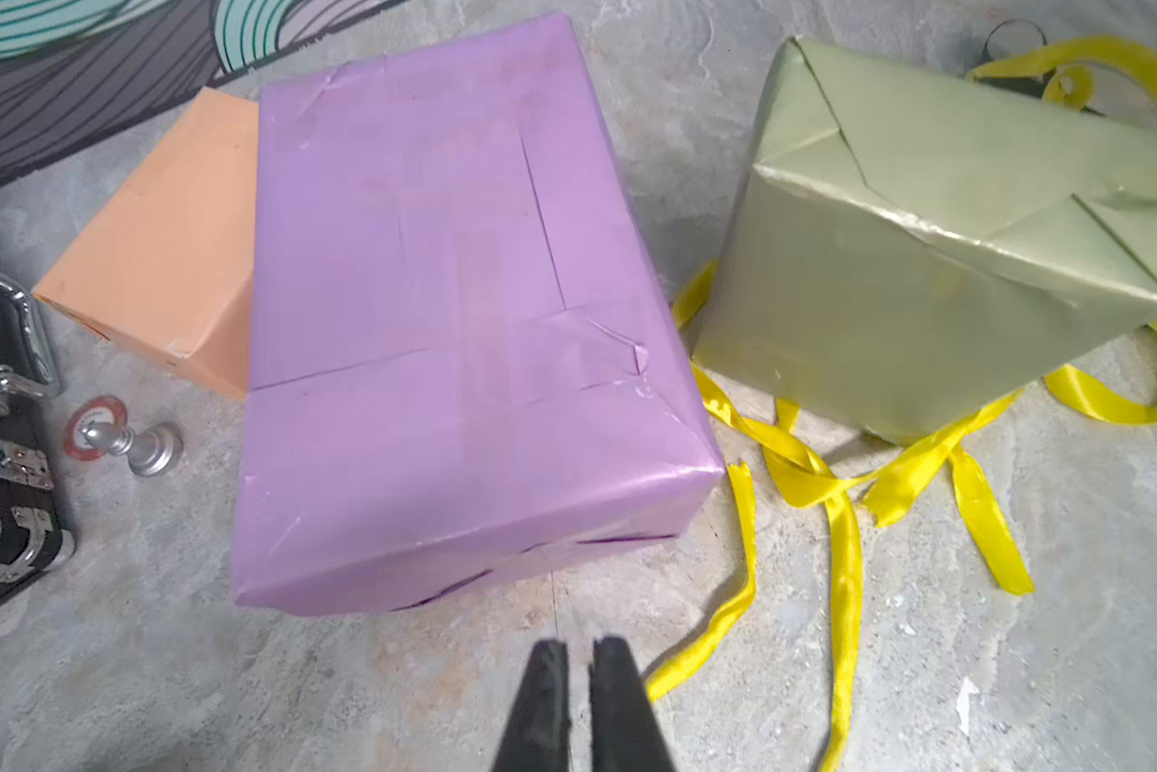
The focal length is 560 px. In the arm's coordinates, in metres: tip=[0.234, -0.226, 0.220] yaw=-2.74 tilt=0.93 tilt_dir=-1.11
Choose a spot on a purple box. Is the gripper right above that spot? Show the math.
Purple box: pixel (455, 315)
Spot straight below the gripper: (609, 645)
Gap right in the image ≈ -0.053 m
Gap up in the image ≈ 0.111 m
Image right, in the arm's axes = (cos(yaw), sin(yaw)) = (cos(-2.74), sin(-2.74)) = (-0.920, -0.391)
Image up, in the arm's axes = (-sin(yaw), cos(yaw)) = (0.391, -0.920)
Move = gap right × image right + gap up × image up = -0.053 × (-0.920, -0.391) + 0.111 × (0.391, -0.920) = (0.092, -0.081) m
Goal = tip + move = (0.234, -0.226) + (0.092, -0.081) = (0.326, -0.307) m
Distance to move = √(0.092² + (-0.081)²) = 0.123 m
Lined up (within 0.02 m)? 0.123 ≥ 0.02, so no
